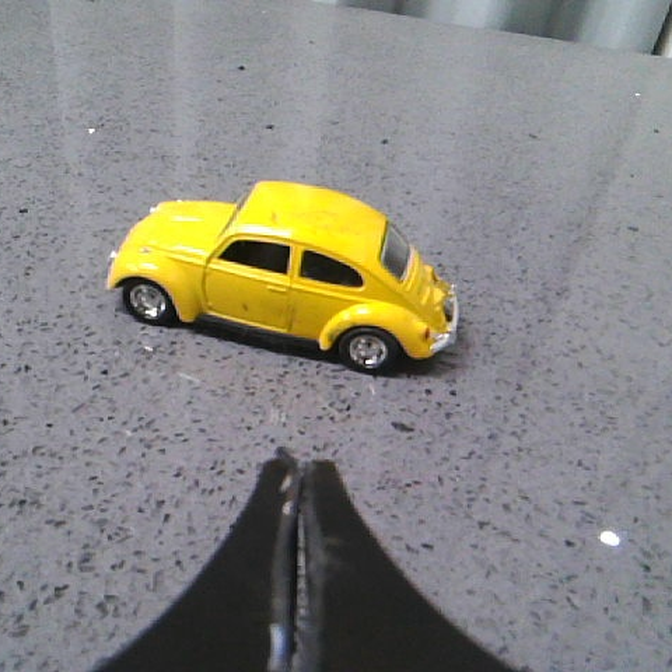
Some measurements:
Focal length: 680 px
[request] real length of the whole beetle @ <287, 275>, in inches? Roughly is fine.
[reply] 4
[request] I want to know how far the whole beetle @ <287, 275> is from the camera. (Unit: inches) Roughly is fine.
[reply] 8
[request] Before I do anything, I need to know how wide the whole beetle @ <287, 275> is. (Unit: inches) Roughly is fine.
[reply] 2
